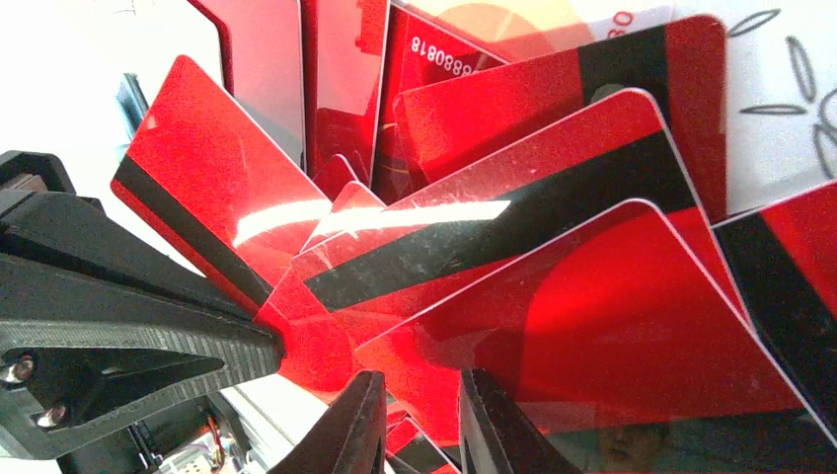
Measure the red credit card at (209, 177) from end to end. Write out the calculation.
Actual span ≈ 5.3 cm
Edges: (144, 119), (295, 254)
Span in the image = √((295 - 144)² + (254 - 119)²) = 203 px
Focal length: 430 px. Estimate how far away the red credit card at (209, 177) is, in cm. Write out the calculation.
Distance from the camera = focal length · actual span / span in the image = 430 · 5.3 / 203 = 11.2 cm
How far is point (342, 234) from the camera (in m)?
0.099
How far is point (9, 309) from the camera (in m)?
0.097
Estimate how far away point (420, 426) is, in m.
0.116
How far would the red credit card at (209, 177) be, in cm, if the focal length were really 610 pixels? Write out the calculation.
Distance from the camera = focal length · actual span / span in the image = 610 · 5.3 / 203 = 15.9 cm
